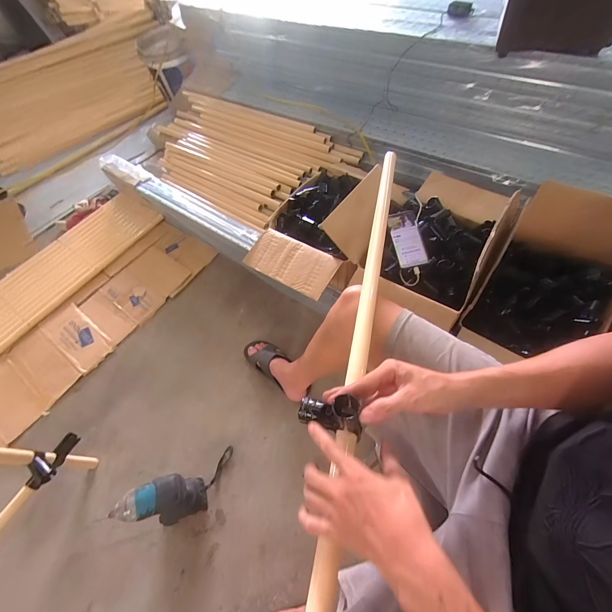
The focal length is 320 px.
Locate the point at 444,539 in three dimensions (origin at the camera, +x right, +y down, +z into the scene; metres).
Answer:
(0.169, 0.284, 0.385)

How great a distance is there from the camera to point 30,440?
0.968 m

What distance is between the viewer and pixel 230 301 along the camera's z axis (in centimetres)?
116.7

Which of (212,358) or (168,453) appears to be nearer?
(168,453)

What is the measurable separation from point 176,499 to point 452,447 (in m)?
0.537

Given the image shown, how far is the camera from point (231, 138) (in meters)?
1.341

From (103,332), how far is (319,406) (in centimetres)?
100.3

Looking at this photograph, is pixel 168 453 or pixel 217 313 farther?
pixel 217 313

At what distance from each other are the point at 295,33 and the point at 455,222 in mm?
956

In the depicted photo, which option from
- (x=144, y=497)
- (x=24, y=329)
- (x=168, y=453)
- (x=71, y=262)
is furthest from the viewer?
(x=71, y=262)

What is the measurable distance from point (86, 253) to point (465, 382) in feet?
4.725

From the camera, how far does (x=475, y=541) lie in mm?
363

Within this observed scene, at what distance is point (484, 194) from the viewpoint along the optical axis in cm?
96.7

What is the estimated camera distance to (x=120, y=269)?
1255 mm

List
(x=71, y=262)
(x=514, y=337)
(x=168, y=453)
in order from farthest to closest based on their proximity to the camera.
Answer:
(x=71, y=262) → (x=168, y=453) → (x=514, y=337)

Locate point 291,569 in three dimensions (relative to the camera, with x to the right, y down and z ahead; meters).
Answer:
(-0.034, 0.627, 0.753)

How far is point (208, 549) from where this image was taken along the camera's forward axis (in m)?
0.776

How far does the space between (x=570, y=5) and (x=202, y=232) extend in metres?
1.218

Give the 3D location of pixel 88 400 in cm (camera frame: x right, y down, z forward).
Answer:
(-68.6, 29.7, 100.0)

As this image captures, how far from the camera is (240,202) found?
1.193m

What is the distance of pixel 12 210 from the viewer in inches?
54.81

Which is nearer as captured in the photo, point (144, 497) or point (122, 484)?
point (144, 497)

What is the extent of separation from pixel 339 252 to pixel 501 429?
55.4 centimetres
